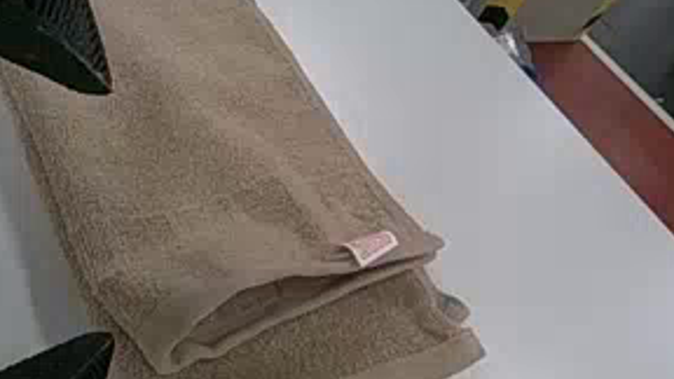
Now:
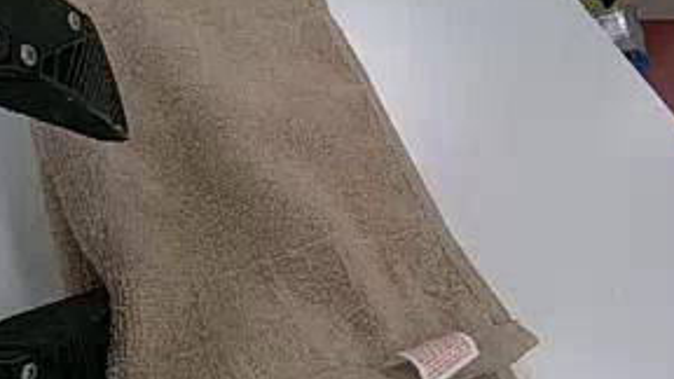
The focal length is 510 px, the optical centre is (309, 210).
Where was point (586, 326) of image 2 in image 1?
[486, 247]
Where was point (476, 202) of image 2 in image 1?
[392, 158]
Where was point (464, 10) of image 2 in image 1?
[370, 11]
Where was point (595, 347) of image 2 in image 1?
[494, 262]
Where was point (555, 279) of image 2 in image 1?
[460, 214]
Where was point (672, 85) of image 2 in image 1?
[559, 97]
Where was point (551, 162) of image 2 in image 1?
[450, 128]
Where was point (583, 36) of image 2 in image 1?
[469, 33]
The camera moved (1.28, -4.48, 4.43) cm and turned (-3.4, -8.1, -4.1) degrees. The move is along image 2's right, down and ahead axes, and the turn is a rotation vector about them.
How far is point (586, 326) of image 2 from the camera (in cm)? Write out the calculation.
In image 1: (486, 247)
Lens distortion: small
Without the rotation = (486, 247) rotated by (3.4, 8.1, 4.1) degrees = (568, 234)
Disparity in y = 234 − 326 = -92 px
Pixels from centre = 234 − 210 = 24 px
Depth = (focal length × move down − pixels from centre × move ahead) / disparity = (510 × (-4.48) − 24 × 4.43) / (-92) = (-2284.8 − 106.32) / (-92) = -2391.12 / (-92) = 26.0 cm
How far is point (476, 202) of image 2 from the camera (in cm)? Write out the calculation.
In image 1: (392, 158)
Lens distortion: small
Without the rotation = (392, 158) rotated by (3.4, 8.1, 4.1) degrees = (474, 134)
Disparity in y = 134 − 202 = -68 px
Pixels from centre = 134 − 210 = -76 px
Depth = (focal length × move down − pixels from centre × move ahead) / disparity = (510 × (-4.48) − (-76) × 4.43) / (-68) = (-2284.8 − (-336.68)) / (-68) = -1948.12 / (-68) = 28.6 cm
